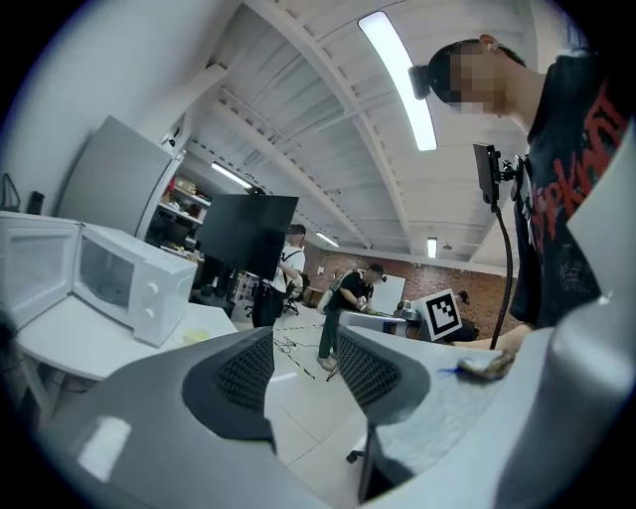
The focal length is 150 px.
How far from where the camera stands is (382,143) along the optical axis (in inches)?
62.42

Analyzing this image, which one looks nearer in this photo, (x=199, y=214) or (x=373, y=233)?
(x=199, y=214)

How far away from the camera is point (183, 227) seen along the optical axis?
7.138ft

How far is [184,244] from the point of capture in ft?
7.419

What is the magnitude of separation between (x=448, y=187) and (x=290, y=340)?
3.533 meters

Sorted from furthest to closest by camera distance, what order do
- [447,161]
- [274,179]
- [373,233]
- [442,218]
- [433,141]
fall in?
[373,233] > [274,179] > [442,218] > [447,161] > [433,141]

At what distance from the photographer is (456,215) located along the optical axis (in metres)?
2.196

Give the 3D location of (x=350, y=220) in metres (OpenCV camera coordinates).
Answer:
(0.835, -0.899, 4.001)

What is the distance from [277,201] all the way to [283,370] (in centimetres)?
185.6

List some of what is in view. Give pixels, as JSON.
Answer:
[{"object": "microwave", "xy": [130, 283]}]

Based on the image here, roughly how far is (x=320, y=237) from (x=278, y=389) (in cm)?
425.5

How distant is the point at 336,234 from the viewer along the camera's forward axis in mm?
5068

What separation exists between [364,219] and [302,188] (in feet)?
5.575

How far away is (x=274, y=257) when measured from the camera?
3.779 feet

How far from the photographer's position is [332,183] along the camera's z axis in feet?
8.989

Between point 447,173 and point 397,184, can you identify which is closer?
point 447,173

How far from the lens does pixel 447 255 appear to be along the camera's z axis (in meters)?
3.658

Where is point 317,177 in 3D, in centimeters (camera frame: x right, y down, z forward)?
(-4.3, -144.8, 268.9)
